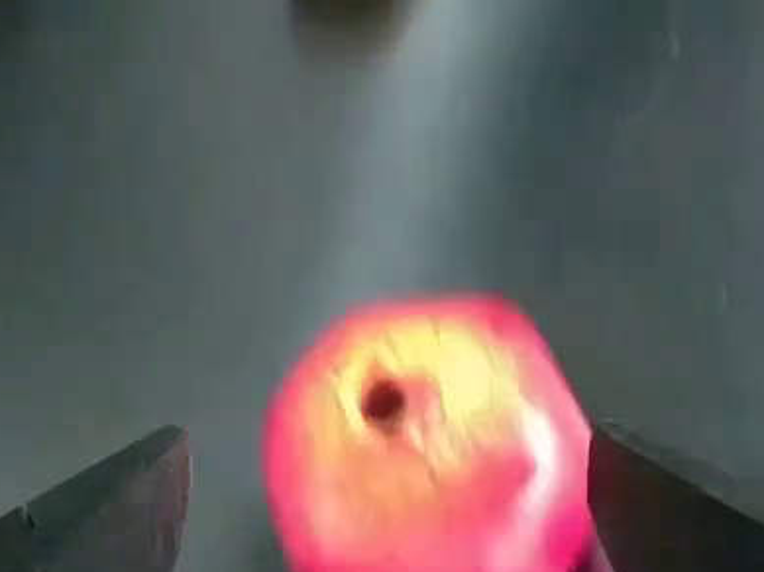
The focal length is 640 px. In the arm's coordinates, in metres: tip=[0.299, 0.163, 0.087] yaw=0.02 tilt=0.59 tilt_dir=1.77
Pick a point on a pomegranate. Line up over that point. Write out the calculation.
Pomegranate: at (425, 462)
Spot straight below the gripper: (407, 464)
Gap right in the image ≈ 0.004 m
Gap up in the image ≈ 0.000 m
Image right, in the arm's axes = (cos(yaw), sin(yaw)) = (cos(0.02), sin(0.02)) = (1.000, 0.020)
Image up, in the arm's axes = (-sin(yaw), cos(yaw)) = (-0.020, 1.000)
Move = gap right * image right + gap up * image up = 0.004 * (1.000, 0.020) + 0.000 * (-0.020, 1.000) = (0.004, 0.000) m
New position = tip + move = (0.299, 0.163) + (0.004, 0.000) = (0.303, 0.163) m
Length of the move = sqrt(0.004^2 + 0.000^2) = 0.004 m
Lined up to begin with (within 0.02 m)? 0.004 < 0.02, so yes
